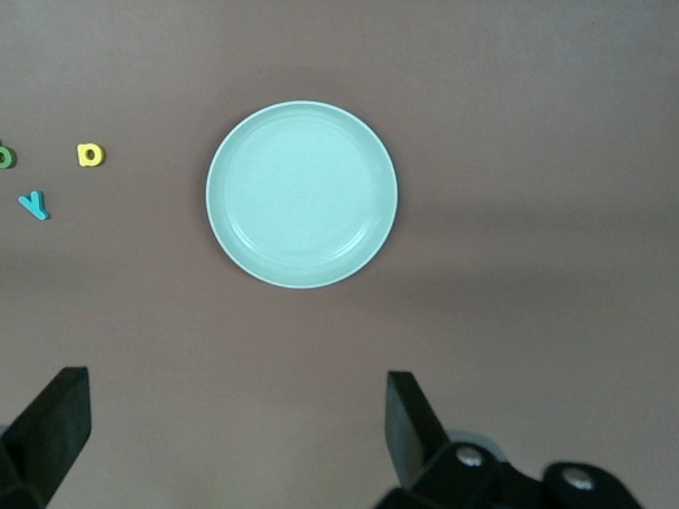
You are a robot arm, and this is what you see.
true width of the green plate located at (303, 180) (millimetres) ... 198
